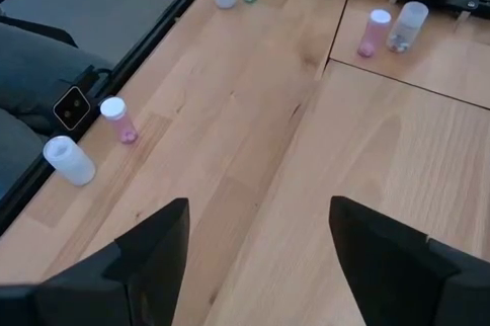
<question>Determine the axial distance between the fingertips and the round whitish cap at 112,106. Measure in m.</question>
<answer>about 0.258 m</answer>
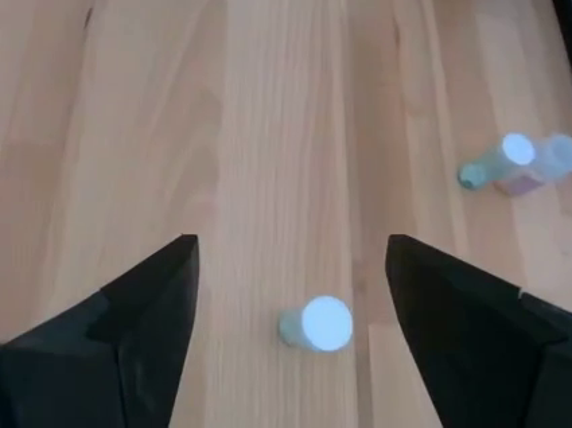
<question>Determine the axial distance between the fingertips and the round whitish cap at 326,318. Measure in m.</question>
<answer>about 0.081 m</answer>
